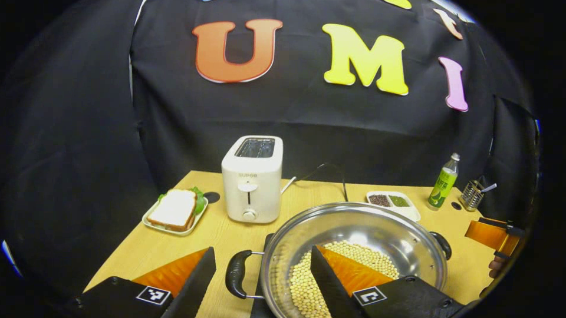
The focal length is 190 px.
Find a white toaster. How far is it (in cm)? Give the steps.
Location: (252, 179)
Opposite edges: (222, 177), (280, 180)
Apparent size = √((280 - 222)² + (180 - 177)²) = 58 px
Physical size ≈ 11.2 cm
Depth = focal length · physical size / apparent size = 190 · 11.2 / 58 = 36.7 cm
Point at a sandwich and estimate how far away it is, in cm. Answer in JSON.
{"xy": [176, 211], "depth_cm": 36.5}
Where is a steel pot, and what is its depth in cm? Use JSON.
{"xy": [364, 232], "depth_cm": 29.1}
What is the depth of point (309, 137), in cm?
63.8
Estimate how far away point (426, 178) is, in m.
0.585
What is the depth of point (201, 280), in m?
0.104
